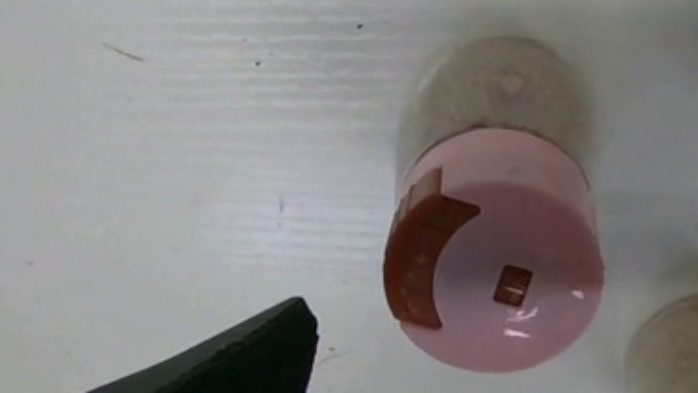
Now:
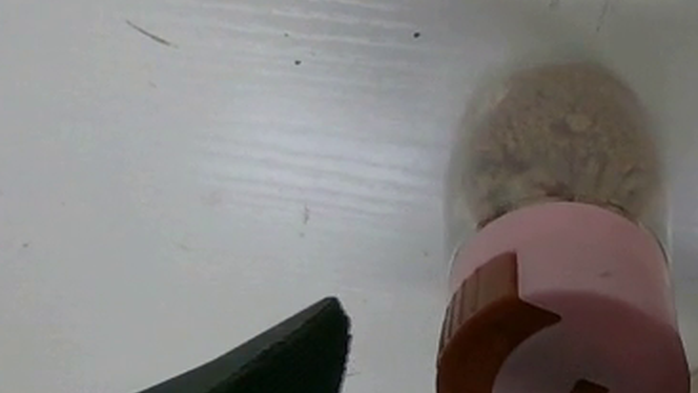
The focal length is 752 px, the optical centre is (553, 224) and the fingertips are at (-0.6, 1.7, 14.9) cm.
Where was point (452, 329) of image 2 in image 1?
[393, 234]
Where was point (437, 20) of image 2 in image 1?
[376, 11]
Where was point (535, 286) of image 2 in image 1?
[454, 183]
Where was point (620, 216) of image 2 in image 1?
[535, 136]
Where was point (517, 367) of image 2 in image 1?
[450, 261]
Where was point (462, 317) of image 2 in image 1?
[398, 223]
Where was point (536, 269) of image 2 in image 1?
[456, 173]
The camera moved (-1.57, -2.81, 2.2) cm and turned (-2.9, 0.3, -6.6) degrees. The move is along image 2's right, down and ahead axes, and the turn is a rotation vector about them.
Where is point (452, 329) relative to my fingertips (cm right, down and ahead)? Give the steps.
Match in image 1: (393, 234)
Lens distortion: small
Without the rotation = (393, 234) rotated by (2.9, -0.3, 6.6) degrees = (391, 177)
Shift in y = 177 - 329 = -152 px
Pixels from centre = 177 - 224 = -47 px
Depth = (focal length × move down - pixels from centre × move ahead) / shift = (752 × (-2.81) - (-47) × 2.2) / (-152) = (-2113.12 - (-103.4)) / (-152) = -2009.72 / (-152) = 13.2 cm
Right of the camera = (x - centre x) × depth / focal length = (452 - 553) × 13.2 / 752 = -1.8 cm
Down from the camera = (y - centre y) × depth / focal length = (329 - 224) × 13.2 / 752 = 1.8 cm
From the fingertips = (right, down, depth) - fingertips = (-1.8, 1.8, 13.2) - (-0.6, 1.7, 14.9) = (-1.2, 0.1, -1.7) cm
Between the fingers? maybe
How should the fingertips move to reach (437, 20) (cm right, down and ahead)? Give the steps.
Match in image 1: (376, 11)
Lens distortion: small
Without the rotation = (376, 11) rotated by (2.9, -0.3, 6.6) degrees = (397, -51)
Shift in y = -51 - 20 = -71 px
Pixels from centre = -51 - 224 = -275 px
Depth = (focal length × move down - pixels from centre × move ahead) / shift = (752 × (-2.81) - (-275) × 2.2) / (-71) = (-2113.12 - (-605)) / (-71) = -1508.12 / (-71) = 21.2 cm
Right of the camera = (x - centre x) × depth / focal length = (437 - 553) × 21.2 / 752 = -3.3 cm
Down from the camera = (y - centre y) × depth / focal length = (20 - 224) × 21.2 / 752 = -5.8 cm
From the fingertips = (right, down, depth) - fingertips = (-3.3, -5.8, 21.2) - (-0.6, 1.7, 14.9) = (-2.7, -7.5, 6.3) cm
Between the fingers? no
